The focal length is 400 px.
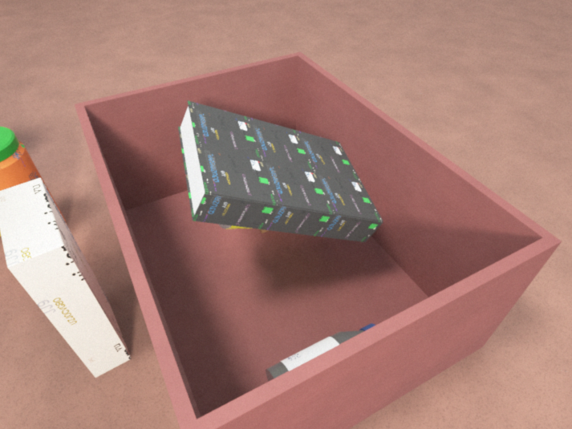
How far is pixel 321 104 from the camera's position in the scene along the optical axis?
53.7 centimetres

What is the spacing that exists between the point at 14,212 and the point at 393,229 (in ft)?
1.271

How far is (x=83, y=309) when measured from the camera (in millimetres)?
335

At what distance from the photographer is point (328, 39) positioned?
1.022m

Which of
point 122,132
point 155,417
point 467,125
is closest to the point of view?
point 155,417

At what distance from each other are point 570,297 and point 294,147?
371 mm

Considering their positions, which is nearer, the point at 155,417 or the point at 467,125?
the point at 155,417

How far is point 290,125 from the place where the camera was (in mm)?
620

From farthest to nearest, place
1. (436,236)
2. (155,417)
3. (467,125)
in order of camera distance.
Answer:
(467,125) → (436,236) → (155,417)

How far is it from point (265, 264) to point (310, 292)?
7.0 centimetres

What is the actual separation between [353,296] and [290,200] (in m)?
0.177

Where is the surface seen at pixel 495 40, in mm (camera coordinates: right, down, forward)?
(527, -438, 1017)

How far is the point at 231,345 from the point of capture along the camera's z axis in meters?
0.424

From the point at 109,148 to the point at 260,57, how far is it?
55.7cm

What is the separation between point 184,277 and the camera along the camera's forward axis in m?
0.487

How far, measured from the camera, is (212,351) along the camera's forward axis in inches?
16.47

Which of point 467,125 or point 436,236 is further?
point 467,125

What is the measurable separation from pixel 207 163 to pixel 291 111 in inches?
12.02

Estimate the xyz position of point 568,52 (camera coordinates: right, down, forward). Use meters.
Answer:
(0.672, -0.385, 0.965)

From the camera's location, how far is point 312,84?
0.540 metres

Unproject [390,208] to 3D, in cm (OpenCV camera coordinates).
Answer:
(12.4, -0.8, 47.7)

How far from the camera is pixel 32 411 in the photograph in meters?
0.376
